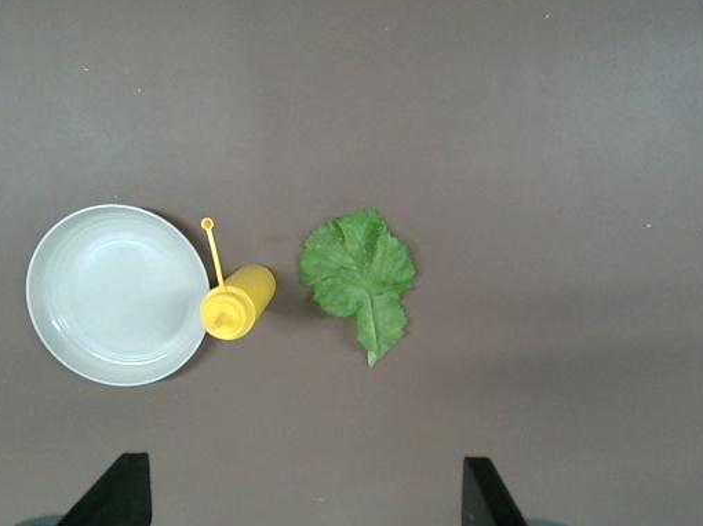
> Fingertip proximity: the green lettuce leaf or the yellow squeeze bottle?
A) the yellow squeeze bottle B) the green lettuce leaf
A
